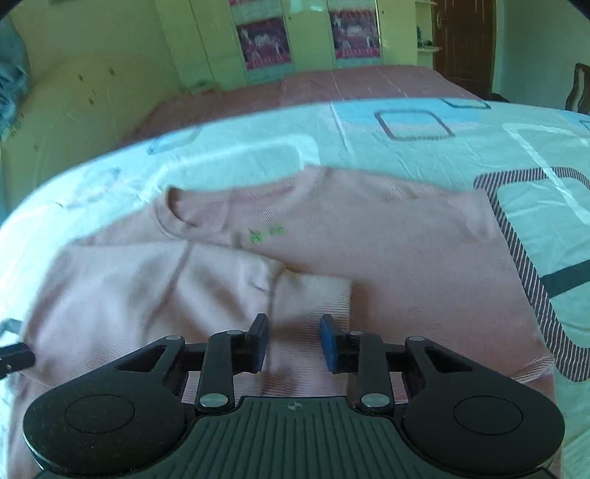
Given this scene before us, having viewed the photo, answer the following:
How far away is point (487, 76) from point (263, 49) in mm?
2460

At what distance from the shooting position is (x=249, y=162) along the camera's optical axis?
0.34 meters

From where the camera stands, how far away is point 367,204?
244mm

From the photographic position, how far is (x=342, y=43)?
170.4 centimetres

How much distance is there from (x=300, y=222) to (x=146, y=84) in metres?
1.95

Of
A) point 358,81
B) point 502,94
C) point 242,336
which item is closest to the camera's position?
point 242,336

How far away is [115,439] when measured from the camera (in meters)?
0.04

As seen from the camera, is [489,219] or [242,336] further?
[489,219]

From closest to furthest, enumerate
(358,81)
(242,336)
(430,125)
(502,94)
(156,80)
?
(242,336) → (430,125) → (358,81) → (156,80) → (502,94)

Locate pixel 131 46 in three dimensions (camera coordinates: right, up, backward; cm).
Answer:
(-109.1, 139.0, -117.4)

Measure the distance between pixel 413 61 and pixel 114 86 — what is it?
228.5 centimetres

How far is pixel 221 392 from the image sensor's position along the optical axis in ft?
0.20

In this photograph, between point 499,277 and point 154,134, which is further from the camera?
point 154,134

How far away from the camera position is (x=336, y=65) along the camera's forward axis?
185.7 cm

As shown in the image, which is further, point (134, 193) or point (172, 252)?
point (134, 193)

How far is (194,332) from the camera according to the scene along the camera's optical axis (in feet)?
0.61

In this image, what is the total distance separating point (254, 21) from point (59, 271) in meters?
2.26

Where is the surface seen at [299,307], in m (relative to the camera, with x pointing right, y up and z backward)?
(0.002, -0.037, -0.188)

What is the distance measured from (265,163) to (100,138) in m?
1.31

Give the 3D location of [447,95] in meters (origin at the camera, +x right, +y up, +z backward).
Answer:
(0.671, 0.703, -0.923)

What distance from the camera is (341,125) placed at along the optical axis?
36.7 centimetres

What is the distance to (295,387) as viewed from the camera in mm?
149

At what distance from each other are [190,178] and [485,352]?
1.227ft
